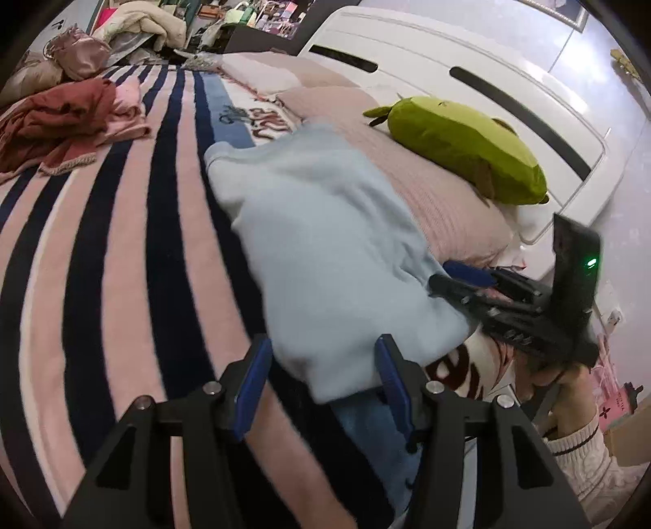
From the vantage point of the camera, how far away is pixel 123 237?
13.8 cm

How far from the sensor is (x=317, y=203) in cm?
18.5

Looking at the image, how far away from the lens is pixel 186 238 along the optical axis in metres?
0.17

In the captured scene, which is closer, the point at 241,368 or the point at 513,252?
the point at 241,368

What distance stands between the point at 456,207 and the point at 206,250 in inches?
12.55

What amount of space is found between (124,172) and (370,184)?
0.820 feet

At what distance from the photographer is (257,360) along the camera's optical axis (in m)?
0.10

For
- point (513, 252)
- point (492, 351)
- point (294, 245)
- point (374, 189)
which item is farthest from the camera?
point (513, 252)

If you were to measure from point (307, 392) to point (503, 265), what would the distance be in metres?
0.49

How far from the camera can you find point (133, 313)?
114 millimetres

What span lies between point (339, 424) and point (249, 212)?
0.518 feet

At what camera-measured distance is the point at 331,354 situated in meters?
0.13

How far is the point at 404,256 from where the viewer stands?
19.8cm

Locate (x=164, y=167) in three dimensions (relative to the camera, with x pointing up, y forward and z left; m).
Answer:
(0.119, 0.216, 0.177)

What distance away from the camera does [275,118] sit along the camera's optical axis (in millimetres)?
478

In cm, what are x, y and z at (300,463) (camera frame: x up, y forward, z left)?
(-10.4, 10.8, 1.3)

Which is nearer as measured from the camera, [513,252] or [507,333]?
[507,333]

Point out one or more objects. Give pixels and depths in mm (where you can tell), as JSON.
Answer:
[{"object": "white headboard", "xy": [467, 73]}, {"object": "pink ribbed pillow", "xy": [439, 203], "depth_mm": 303}, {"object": "striped bedspread", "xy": [121, 243], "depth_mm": 135}, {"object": "green plush toy", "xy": [467, 150], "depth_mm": 352}, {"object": "light blue garment", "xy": [325, 243], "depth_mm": 160}]
